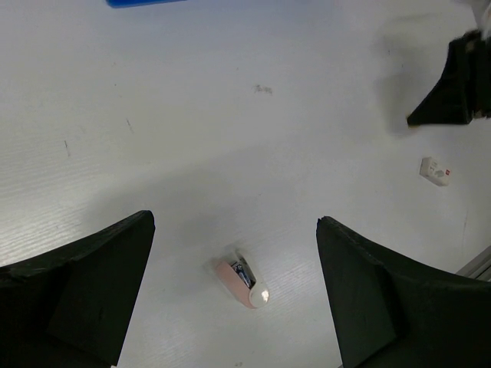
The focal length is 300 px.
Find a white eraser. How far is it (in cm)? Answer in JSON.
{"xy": [432, 170], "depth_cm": 49.6}
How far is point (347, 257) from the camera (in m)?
0.105
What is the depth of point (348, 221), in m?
0.431
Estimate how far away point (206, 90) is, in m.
0.361
